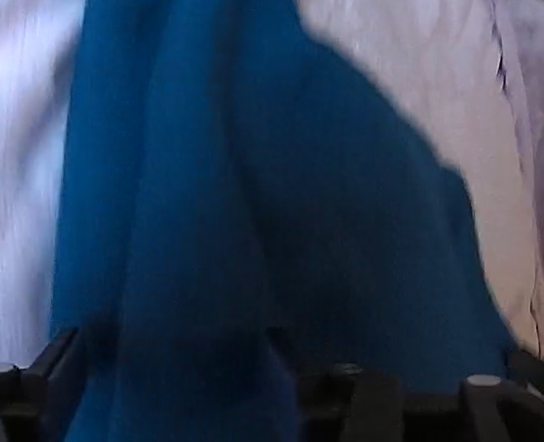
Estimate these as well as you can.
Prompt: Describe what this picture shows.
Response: A blurry close view of a dark blue cloth lying over pale, wrinkled material, with dark gripper parts along the bottom edge.

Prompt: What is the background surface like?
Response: It is a pale, wrinkled surface that looks like fabric.

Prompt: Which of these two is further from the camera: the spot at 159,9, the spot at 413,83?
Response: the spot at 413,83

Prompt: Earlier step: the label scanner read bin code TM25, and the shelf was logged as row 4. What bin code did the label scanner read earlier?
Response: TM25

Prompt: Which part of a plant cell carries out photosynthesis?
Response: The chloroplast

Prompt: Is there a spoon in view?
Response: No, there isn't.

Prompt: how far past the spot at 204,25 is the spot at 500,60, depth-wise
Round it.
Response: 0.53 meters

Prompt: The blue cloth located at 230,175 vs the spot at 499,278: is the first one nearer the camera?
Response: yep

